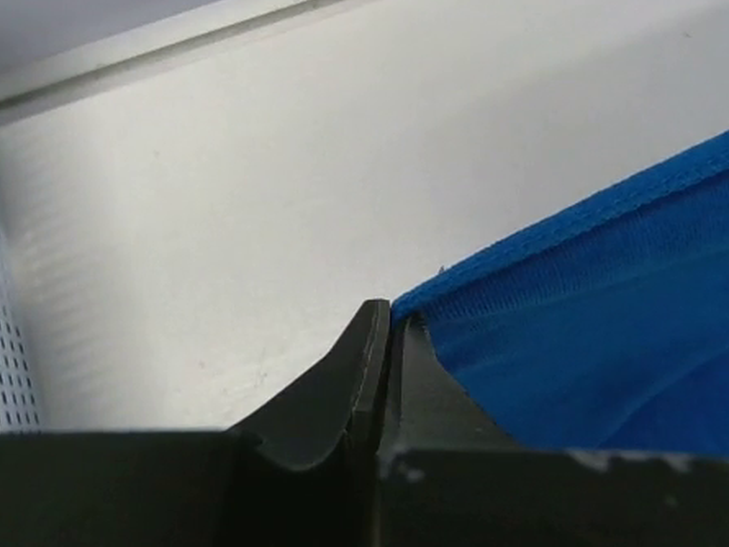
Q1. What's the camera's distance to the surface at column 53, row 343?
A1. Close to 41.7cm.

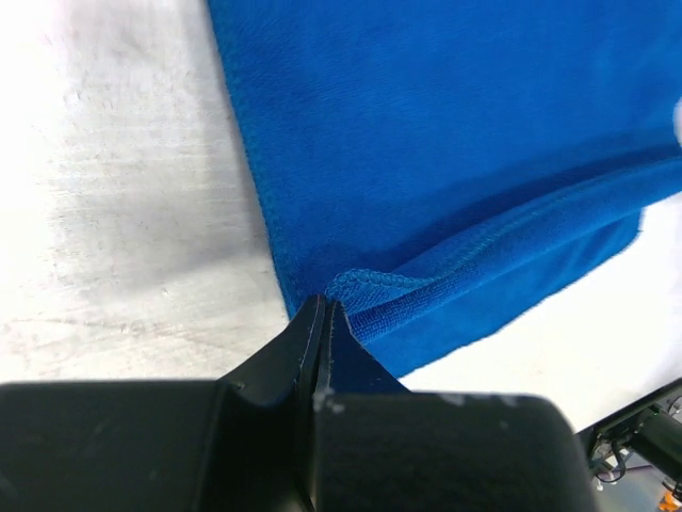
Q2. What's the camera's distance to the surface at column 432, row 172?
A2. Close to 20.8cm.

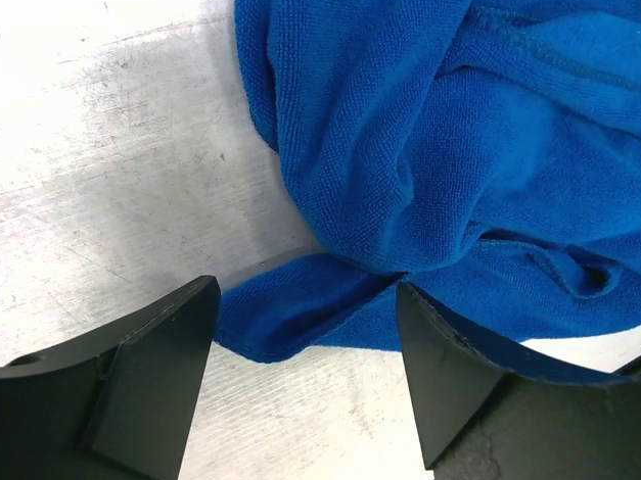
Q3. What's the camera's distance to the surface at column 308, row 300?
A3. Close to 17.1cm.

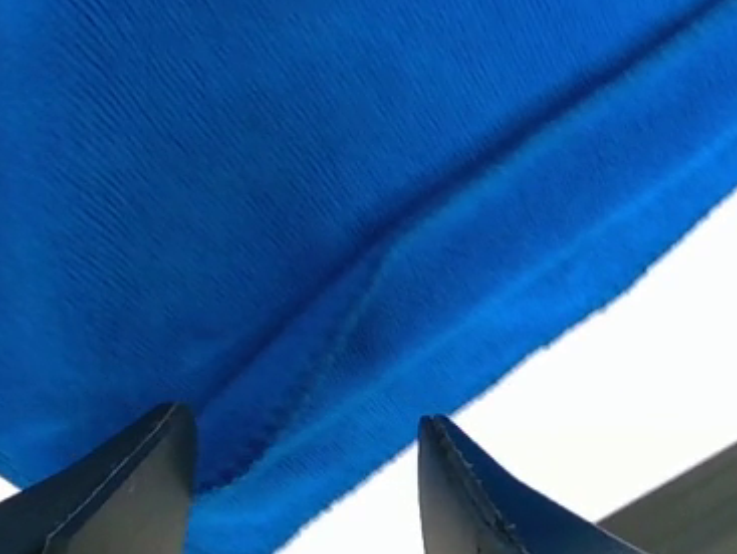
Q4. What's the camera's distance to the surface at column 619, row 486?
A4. Close to 26.8cm.

